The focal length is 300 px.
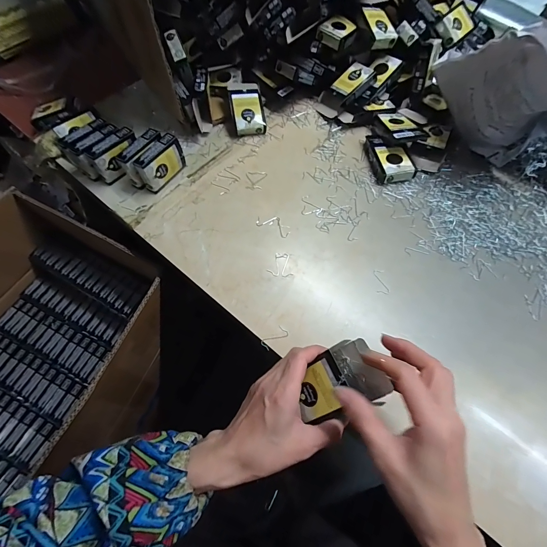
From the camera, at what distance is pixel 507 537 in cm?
29.2

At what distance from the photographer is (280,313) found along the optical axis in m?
0.389

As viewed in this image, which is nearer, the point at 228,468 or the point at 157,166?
the point at 228,468

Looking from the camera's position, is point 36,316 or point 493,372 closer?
point 493,372

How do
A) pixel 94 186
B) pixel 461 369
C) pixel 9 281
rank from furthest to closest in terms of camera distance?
pixel 9 281
pixel 94 186
pixel 461 369

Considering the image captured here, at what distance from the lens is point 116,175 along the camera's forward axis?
0.466 metres

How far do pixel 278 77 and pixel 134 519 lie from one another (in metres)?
0.630

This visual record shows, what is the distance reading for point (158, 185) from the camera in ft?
1.512

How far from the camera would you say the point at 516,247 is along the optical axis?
1.428 feet

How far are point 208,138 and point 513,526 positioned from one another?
2.092 feet

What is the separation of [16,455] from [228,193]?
0.571 metres

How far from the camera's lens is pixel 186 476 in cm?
26.0

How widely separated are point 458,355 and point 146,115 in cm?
63.3

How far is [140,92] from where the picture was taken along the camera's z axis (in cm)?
57.6

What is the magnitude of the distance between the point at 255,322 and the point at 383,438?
0.198 meters

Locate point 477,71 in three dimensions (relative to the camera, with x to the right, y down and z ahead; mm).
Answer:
(279, -276, 412)

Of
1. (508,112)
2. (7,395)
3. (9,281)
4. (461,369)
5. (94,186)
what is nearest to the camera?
(461,369)

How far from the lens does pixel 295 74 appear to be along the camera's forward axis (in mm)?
505

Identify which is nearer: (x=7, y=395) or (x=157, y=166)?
(x=157, y=166)

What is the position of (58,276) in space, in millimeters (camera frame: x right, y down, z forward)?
(-411, 5, 576)

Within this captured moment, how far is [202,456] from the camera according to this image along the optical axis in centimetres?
27.3

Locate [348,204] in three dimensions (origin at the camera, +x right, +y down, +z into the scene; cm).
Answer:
(11.6, -10.6, 46.5)

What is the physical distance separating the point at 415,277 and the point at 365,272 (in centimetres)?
6.6
